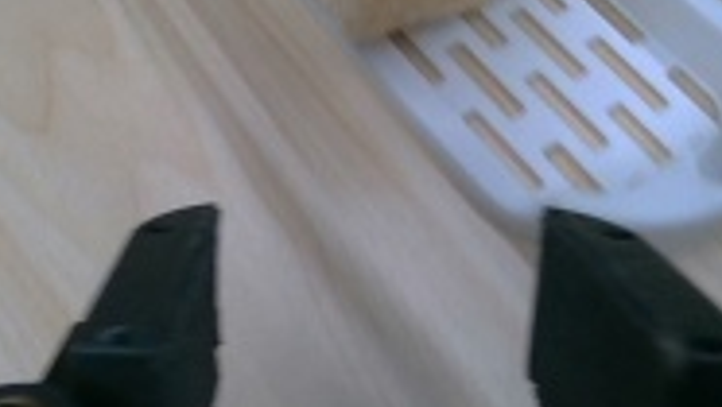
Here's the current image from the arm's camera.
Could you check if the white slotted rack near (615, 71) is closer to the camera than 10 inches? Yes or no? yes
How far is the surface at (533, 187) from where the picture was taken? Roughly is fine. 7 inches
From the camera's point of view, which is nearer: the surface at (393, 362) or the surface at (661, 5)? the surface at (393, 362)
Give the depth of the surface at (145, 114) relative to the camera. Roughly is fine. 7 inches
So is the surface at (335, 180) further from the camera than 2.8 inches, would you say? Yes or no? yes
